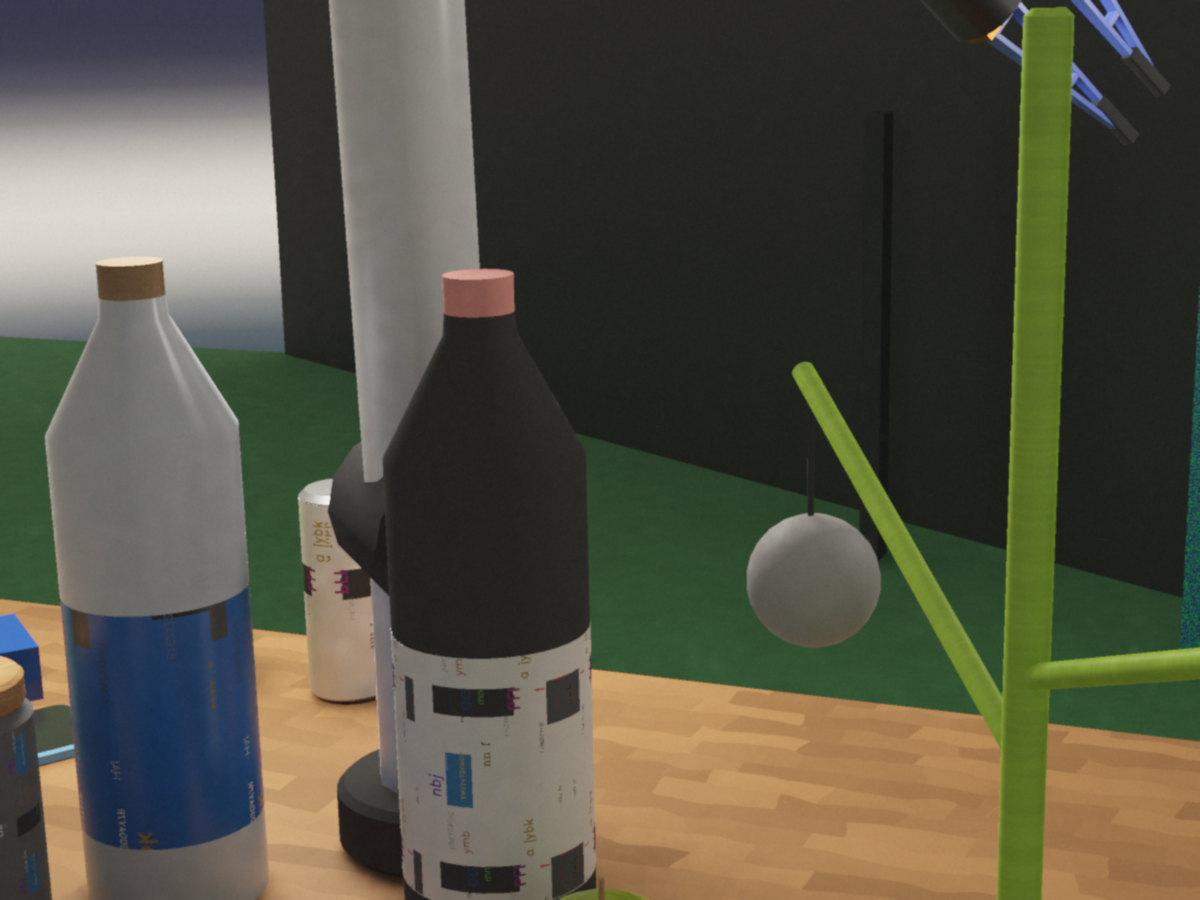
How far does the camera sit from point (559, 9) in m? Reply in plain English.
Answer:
The distance from the camera to point (559, 9) comes out to 4.66 m.
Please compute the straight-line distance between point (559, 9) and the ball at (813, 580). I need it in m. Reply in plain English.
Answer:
From point (559, 9) to the ball at (813, 580) it is 4.17 m.
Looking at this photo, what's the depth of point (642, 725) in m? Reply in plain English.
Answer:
The range from the camera to point (642, 725) is 1.12 m.
